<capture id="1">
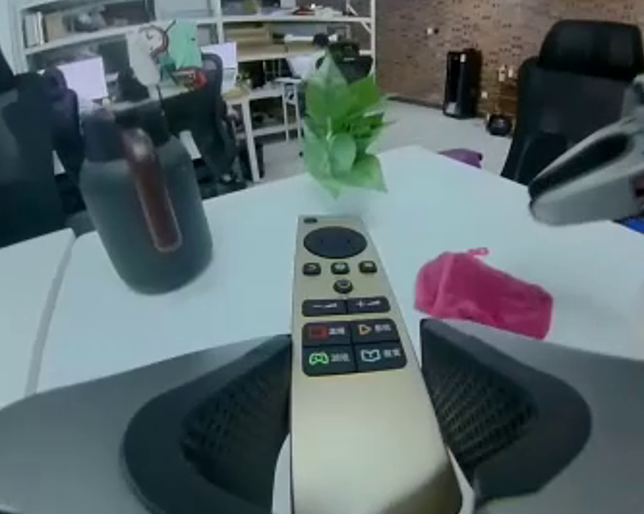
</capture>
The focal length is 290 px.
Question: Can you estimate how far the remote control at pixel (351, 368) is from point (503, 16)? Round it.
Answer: 521 cm.

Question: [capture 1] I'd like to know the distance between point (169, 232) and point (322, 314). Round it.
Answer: 22 cm.

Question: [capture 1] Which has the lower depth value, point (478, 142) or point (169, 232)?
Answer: Point (169, 232).

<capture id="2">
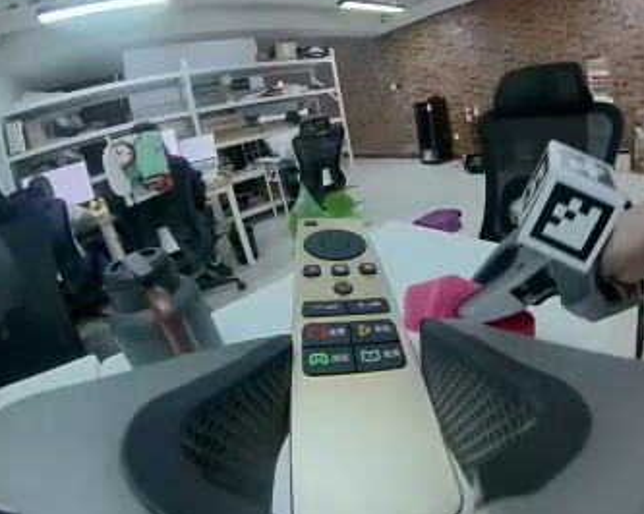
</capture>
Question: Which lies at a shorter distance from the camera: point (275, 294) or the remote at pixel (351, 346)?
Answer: The remote at pixel (351, 346).

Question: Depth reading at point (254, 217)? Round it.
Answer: 383 cm.

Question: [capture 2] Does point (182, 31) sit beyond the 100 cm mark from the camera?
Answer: Yep.

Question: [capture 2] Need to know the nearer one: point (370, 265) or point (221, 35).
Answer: Point (370, 265).

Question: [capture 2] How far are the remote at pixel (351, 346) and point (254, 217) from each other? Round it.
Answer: 387 cm.

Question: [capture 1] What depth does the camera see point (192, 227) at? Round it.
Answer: 35 cm.

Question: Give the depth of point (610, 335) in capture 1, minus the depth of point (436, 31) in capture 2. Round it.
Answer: -339 cm.

